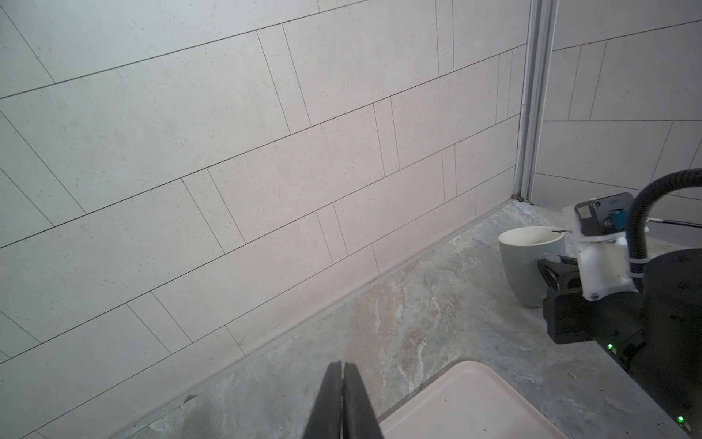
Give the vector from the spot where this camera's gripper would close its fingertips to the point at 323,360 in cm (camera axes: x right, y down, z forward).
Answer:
(-2.6, 15.6, 33.5)

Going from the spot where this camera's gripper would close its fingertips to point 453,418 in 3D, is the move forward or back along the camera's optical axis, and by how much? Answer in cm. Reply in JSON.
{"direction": "forward", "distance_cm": 21.5}

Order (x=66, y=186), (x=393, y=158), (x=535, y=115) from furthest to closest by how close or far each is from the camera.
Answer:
1. (x=535, y=115)
2. (x=393, y=158)
3. (x=66, y=186)

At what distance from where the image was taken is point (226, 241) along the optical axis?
16.44 inches

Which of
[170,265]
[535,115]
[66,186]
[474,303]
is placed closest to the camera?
[66,186]

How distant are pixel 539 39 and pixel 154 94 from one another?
2.378 ft

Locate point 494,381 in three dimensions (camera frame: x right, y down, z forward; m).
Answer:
(0.209, 0.184, 0.326)

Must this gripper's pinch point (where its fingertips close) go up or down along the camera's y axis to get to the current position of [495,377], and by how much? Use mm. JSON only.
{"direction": "down", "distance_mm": 128}

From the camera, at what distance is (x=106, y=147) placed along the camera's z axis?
0.314 m

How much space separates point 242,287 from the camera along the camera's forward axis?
45.7cm

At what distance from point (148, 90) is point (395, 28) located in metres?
0.381

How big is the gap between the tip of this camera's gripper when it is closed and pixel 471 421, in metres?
0.313

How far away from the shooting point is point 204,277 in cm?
42.2

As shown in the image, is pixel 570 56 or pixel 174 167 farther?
pixel 570 56

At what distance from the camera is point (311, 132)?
414mm

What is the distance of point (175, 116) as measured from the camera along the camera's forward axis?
0.332 metres

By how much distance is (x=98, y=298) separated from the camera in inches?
14.47

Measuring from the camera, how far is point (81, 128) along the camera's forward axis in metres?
0.298

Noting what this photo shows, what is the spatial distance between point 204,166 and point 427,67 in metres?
0.428

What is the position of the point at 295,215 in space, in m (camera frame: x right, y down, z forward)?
(-0.082, -0.030, 0.454)

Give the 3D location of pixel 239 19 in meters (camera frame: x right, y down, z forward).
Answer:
(-0.132, -0.265, 0.324)

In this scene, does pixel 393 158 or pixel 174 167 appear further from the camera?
pixel 393 158

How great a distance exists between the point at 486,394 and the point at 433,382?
0.216 feet

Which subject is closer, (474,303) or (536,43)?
(474,303)

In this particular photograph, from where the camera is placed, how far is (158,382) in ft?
1.475

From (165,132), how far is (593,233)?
50.5 centimetres

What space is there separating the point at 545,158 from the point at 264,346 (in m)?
0.782
